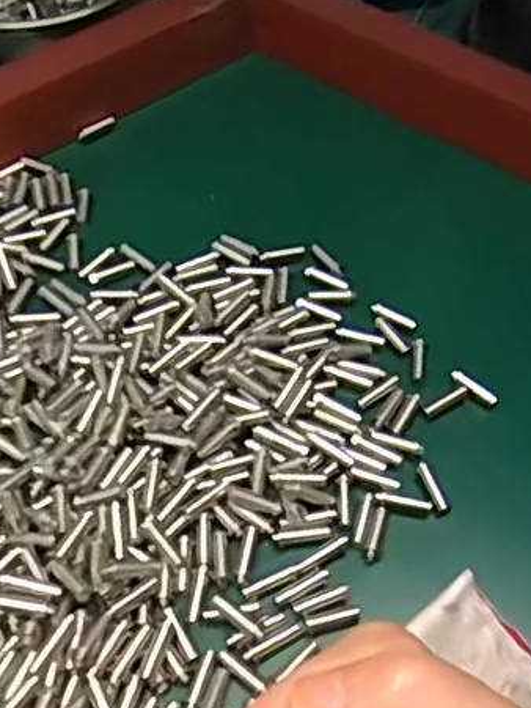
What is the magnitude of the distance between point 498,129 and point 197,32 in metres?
0.164

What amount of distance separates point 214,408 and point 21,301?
10.8 centimetres

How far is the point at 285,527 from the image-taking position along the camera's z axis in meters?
0.315

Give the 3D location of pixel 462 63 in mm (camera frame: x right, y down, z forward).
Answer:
(97, -142, 434)

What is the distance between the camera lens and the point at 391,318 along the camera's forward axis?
0.374m

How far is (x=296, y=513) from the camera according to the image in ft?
1.028

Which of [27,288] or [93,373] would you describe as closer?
[93,373]

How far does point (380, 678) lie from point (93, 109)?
357 millimetres

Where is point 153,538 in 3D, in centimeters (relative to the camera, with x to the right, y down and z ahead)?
(-4.0, 6.6, 30.9)

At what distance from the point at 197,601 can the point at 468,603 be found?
92mm

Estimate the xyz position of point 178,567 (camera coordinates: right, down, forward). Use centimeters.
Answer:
(-3.0, 7.5, 30.6)

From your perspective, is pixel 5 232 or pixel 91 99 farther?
pixel 91 99

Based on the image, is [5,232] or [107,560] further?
[5,232]

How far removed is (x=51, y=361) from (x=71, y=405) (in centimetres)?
2.8

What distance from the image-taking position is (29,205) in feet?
1.391

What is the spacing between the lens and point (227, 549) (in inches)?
12.37

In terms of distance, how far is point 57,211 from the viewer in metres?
0.418

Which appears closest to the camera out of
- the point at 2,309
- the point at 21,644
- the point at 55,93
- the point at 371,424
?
the point at 21,644

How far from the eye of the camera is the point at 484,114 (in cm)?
43.6

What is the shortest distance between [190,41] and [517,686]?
13.87 inches

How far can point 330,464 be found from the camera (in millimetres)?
329

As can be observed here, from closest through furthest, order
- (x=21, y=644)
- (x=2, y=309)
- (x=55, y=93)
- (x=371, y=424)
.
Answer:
(x=21, y=644)
(x=371, y=424)
(x=2, y=309)
(x=55, y=93)

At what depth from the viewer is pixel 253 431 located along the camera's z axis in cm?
33.7
